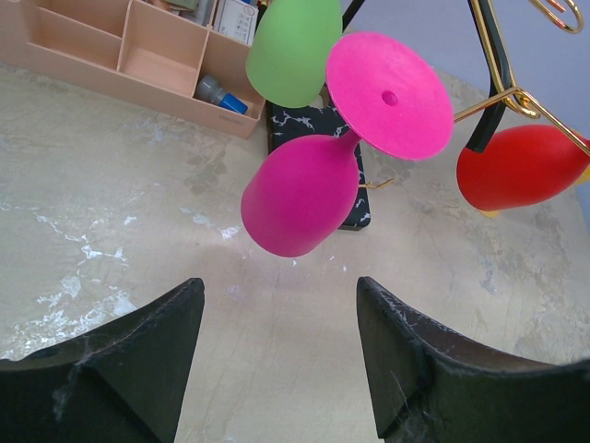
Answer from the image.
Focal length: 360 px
What's the depth of pixel x=210, y=345 in this frame?

36.7cm

I need to know which of pixel x=361, y=376 and pixel x=526, y=301 is farther from the camera.

pixel x=526, y=301

Who's farther from the camera here, pixel x=14, y=292 or pixel x=249, y=317?

pixel x=249, y=317

Where along the depth axis is pixel x=5, y=114, counting from the camera?

35.8cm

distance camera pixel x=433, y=16

64.7cm

What distance is there between pixel x=14, y=292 and pixel x=5, y=114?

18.2cm

